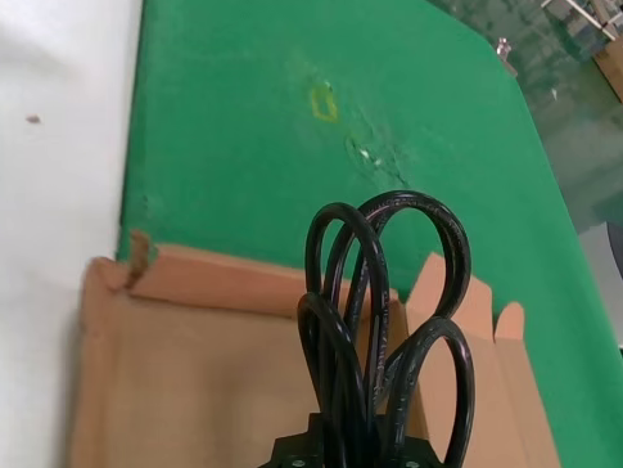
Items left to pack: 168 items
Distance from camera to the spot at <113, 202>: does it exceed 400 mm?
no
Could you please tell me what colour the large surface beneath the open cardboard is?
Green
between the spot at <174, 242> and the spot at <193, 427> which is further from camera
the spot at <174, 242>
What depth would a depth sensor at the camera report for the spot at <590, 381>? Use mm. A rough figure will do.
543 mm
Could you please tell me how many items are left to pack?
There are 168 items left to pack.
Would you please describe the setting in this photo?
It looks like an indoor work area, with a worn tabletop and a glimpse of the floor beyond it.
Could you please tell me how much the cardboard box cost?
I'm sorry, but the photo can't show how much the box cost.
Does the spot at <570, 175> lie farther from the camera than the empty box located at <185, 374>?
yes
